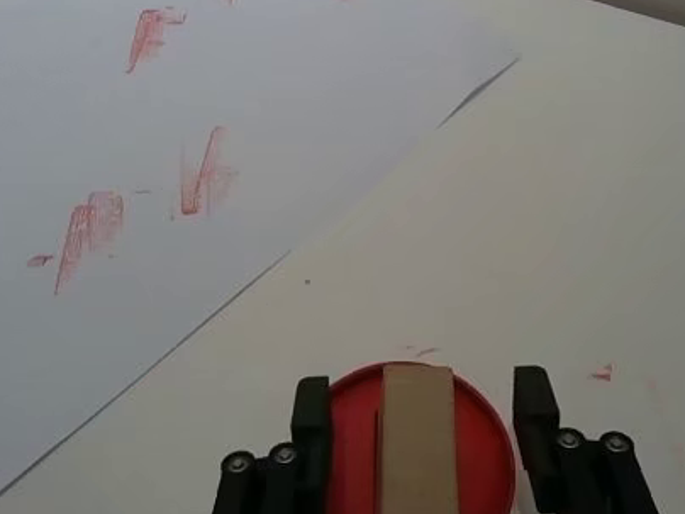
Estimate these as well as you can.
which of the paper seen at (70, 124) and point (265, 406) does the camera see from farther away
The paper seen at (70, 124) is more distant.
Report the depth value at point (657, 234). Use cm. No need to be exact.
26 centimeters.
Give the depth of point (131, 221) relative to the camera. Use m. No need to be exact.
Maybe 0.26 meters.
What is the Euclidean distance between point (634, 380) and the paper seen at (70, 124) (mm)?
Roughly 248 millimeters.
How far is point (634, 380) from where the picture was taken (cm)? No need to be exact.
Maybe 22 centimeters.
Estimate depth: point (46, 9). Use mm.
336 millimeters.
